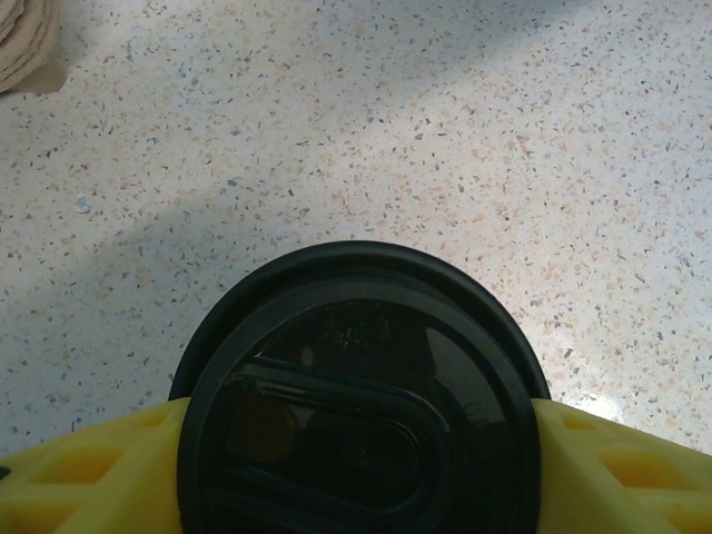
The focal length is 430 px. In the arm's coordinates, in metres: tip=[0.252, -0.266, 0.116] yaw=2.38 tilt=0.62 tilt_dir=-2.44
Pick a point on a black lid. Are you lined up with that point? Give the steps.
Black lid: at (359, 405)
Spot straight below the gripper: (361, 425)
Offset right in the image ~ -0.001 m
Offset up in the image ~ 0.006 m
Image right, in the arm's axes = (cos(yaw), sin(yaw)) = (cos(2.38), sin(2.38)) = (-0.724, 0.690)
Image up, in the arm's axes = (-sin(yaw), cos(yaw)) = (-0.690, -0.724)
Move = offset right * image right + offset up * image up = -0.001 * (-0.724, 0.690) + 0.006 * (-0.690, -0.724) = (-0.003, -0.005) m
Target = tip + move = (0.252, -0.266) + (-0.003, -0.005) = (0.249, -0.271) m
Length of the move = sqrt((-0.003)**2 + (-0.005)**2) = 0.006 m
Lined up (within 0.02 m)? 0.006 < 0.02, so yes
